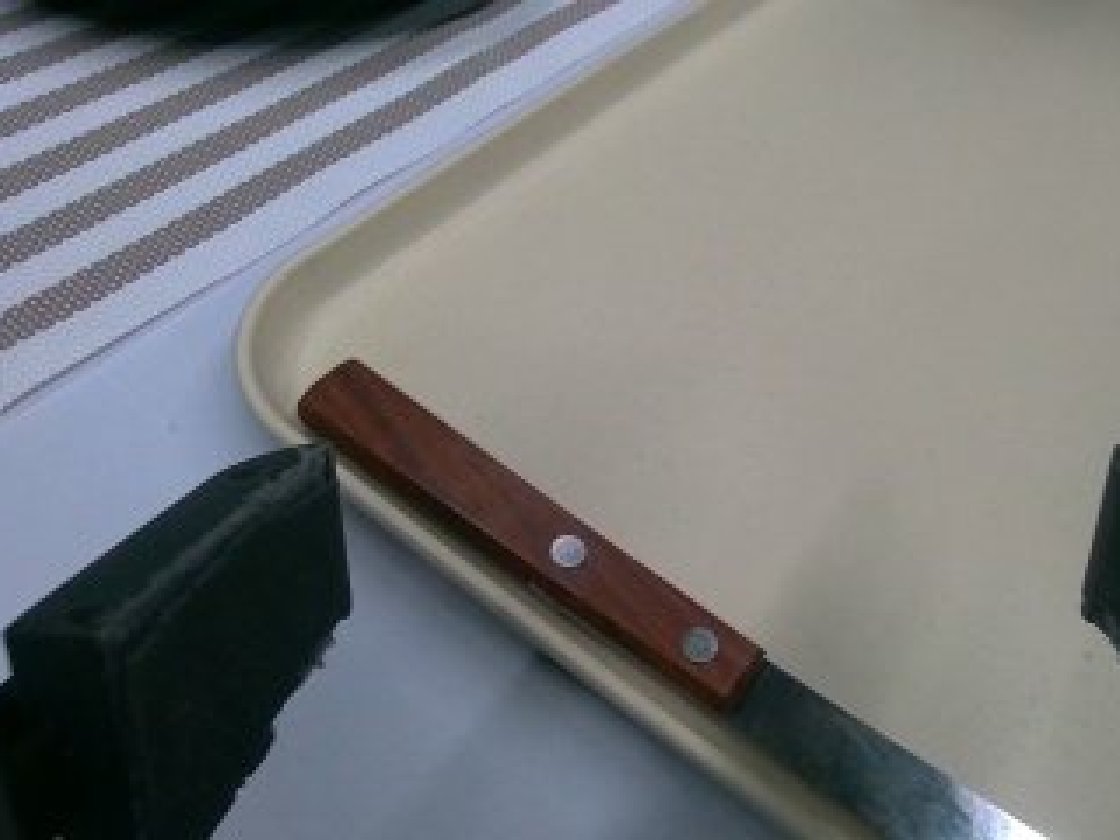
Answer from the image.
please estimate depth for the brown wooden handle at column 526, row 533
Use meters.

0.135 meters.

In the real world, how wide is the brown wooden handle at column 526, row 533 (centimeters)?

Around 1.3 centimeters across.

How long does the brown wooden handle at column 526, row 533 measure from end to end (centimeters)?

Looks like 9.8 centimeters.

